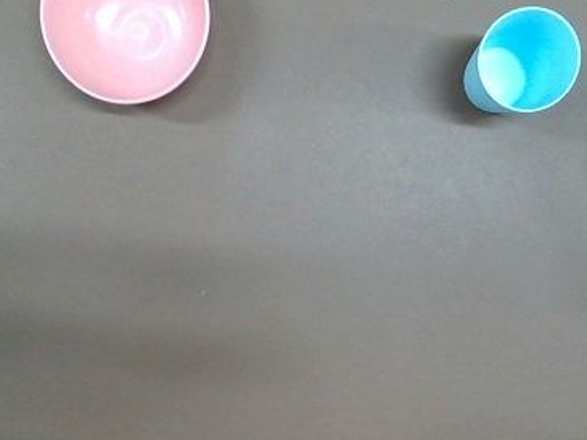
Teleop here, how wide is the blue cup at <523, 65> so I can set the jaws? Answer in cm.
8.2 centimetres.
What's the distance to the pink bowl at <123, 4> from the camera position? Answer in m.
0.528 metres.
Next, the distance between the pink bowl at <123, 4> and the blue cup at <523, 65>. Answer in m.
0.348 metres.
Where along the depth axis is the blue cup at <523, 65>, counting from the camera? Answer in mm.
535 millimetres.
